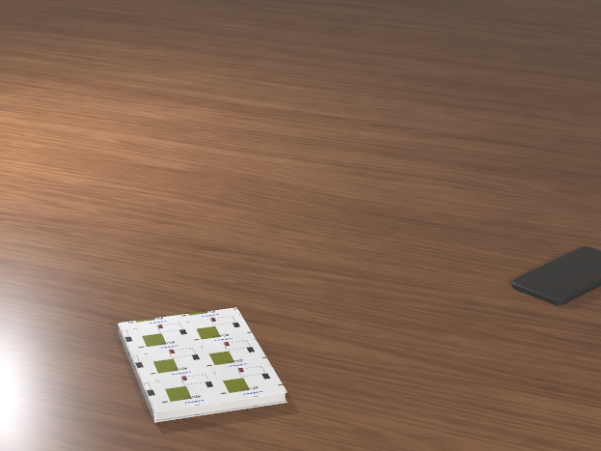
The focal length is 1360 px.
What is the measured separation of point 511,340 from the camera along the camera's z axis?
56.34 inches

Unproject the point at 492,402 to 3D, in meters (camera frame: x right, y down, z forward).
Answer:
(0.186, 0.171, 1.313)

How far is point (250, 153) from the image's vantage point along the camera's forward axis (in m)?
1.95

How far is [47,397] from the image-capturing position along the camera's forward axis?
1316mm

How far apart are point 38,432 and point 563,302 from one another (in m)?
0.60

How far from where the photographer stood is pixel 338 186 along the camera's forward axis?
1834 mm

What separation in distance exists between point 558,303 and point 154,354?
1.490 feet

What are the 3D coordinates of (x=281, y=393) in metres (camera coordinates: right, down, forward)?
(-0.018, 0.161, 1.304)

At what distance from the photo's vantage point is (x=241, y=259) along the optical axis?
161.5cm

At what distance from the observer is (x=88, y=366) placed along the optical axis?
1.37 m

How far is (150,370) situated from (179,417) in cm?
8.0

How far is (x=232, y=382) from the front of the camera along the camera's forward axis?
1.32 metres

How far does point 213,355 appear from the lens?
1.37m

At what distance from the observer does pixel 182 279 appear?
1562 mm

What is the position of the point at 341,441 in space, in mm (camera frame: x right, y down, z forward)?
(37, 198, 1246)

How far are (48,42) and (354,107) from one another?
0.65 m
